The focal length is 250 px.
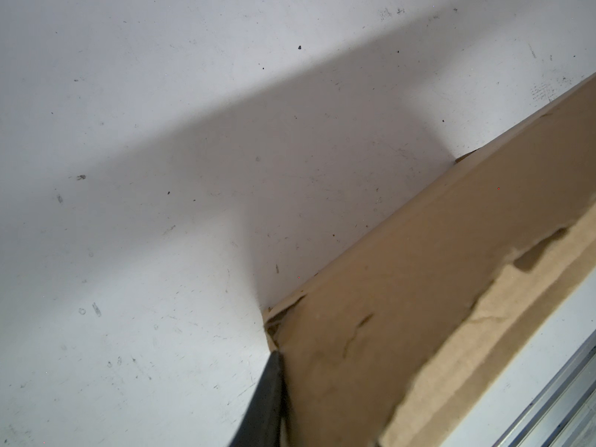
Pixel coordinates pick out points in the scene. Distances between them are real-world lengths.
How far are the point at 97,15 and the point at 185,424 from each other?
36.5cm

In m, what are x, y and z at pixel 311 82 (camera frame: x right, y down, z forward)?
(0.015, -0.148, 0.277)

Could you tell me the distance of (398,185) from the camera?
0.944 ft

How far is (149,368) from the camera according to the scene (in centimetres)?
22.5

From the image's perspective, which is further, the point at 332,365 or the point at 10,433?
the point at 10,433

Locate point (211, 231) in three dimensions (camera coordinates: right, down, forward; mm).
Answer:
(-83, 7, 244)

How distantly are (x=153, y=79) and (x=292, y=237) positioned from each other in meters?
0.199

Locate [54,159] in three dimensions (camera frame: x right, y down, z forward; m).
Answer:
(-0.215, -0.053, 0.224)

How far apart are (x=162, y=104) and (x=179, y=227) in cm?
11.4

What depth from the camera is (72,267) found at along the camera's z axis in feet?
0.723

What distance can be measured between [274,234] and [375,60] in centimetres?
22.9

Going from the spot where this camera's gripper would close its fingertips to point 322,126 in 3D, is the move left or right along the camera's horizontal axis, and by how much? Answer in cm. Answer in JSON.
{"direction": "right", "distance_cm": 2.6}

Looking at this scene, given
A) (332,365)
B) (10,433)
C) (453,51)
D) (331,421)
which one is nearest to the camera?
(331,421)

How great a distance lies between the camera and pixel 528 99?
0.337 meters

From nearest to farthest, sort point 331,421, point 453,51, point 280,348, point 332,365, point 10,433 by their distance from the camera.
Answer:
point 331,421
point 332,365
point 280,348
point 10,433
point 453,51

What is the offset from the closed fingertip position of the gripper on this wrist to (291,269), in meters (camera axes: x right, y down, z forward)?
(-0.007, -0.006, 0.161)

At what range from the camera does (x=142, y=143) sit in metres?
0.239

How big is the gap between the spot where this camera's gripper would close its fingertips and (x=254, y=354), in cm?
16.8

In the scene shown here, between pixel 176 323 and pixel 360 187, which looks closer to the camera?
pixel 176 323

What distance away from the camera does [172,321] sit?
232 millimetres

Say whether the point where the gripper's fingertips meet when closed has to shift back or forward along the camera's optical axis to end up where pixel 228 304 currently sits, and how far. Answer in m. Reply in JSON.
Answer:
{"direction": "forward", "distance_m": 0.147}

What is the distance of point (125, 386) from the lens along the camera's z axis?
22.1 centimetres

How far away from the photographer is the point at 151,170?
239mm

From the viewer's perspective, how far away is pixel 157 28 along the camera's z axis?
25.0 centimetres

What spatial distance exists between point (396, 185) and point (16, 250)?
36.2 centimetres

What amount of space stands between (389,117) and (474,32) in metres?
0.181
